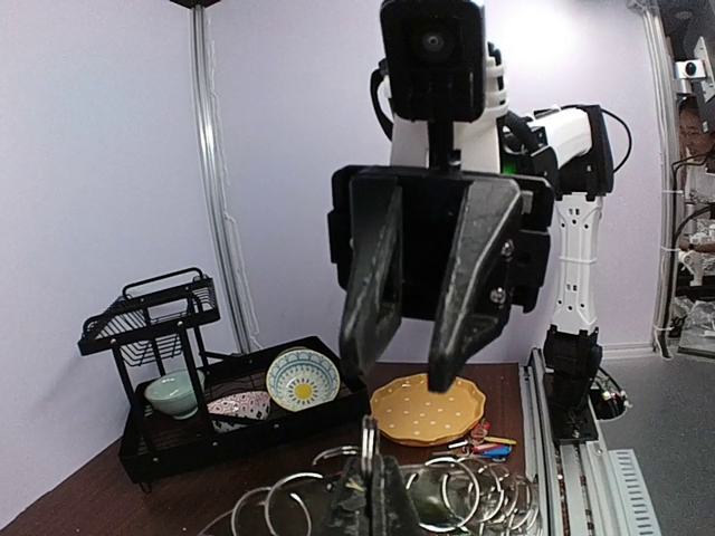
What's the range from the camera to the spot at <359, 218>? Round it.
Around 0.13m.
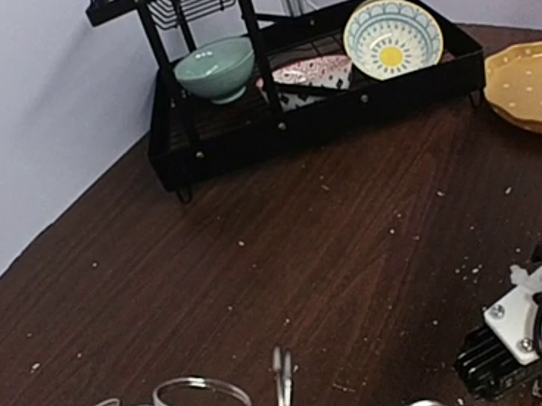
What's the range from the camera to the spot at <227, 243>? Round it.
Around 0.51m.
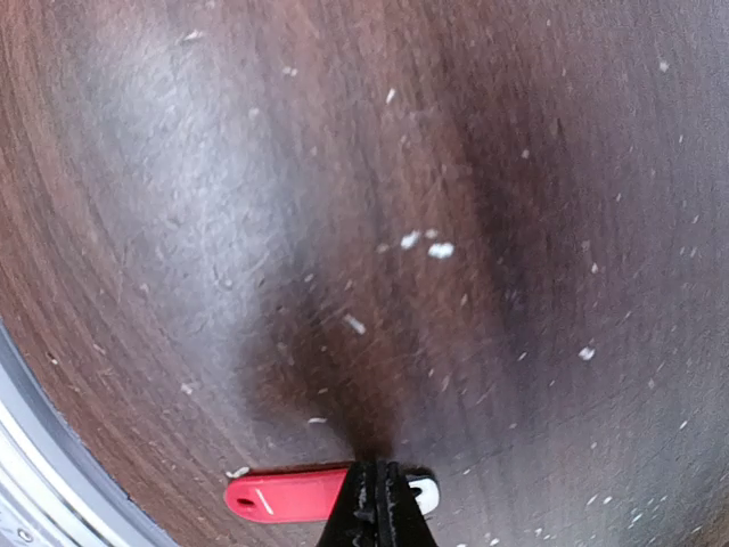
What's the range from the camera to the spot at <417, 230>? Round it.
Around 0.08m.
